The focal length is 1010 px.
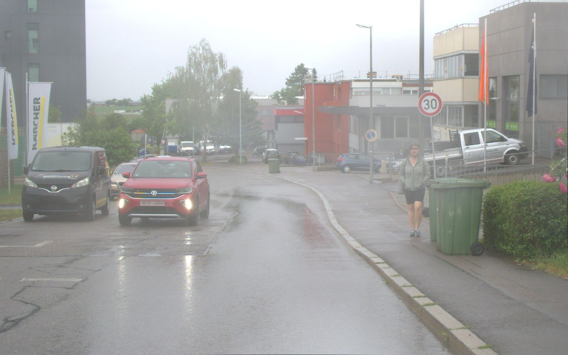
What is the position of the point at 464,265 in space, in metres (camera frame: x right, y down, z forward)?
(2.34, 1.17, 13.03)

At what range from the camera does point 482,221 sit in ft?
46.7

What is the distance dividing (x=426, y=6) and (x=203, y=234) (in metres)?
8.71

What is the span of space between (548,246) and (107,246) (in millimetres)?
7685

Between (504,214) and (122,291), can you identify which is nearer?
(122,291)

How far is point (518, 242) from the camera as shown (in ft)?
46.1

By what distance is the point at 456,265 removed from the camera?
43.0ft

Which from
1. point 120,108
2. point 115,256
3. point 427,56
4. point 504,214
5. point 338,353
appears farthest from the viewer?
point 120,108

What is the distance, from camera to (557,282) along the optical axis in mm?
11225

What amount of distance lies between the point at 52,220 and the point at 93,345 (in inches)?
632

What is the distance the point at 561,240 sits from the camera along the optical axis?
43.6ft

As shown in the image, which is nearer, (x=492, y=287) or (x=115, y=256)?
(x=492, y=287)

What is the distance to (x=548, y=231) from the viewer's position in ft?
43.6

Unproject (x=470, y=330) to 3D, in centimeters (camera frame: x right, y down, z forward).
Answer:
(158, 130, 851)

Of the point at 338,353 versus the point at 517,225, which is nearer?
the point at 338,353

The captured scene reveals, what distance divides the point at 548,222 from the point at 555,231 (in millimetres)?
157

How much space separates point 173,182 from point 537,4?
31.8 m

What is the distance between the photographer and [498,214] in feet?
50.4

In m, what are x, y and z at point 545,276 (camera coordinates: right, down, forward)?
(3.09, 1.19, 11.90)

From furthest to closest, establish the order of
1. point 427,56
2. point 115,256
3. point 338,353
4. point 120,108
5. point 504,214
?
point 120,108 > point 427,56 > point 115,256 > point 504,214 > point 338,353

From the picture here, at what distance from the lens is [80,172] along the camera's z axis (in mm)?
24319

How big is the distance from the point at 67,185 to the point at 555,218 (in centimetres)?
1373

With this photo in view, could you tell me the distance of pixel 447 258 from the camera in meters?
14.2
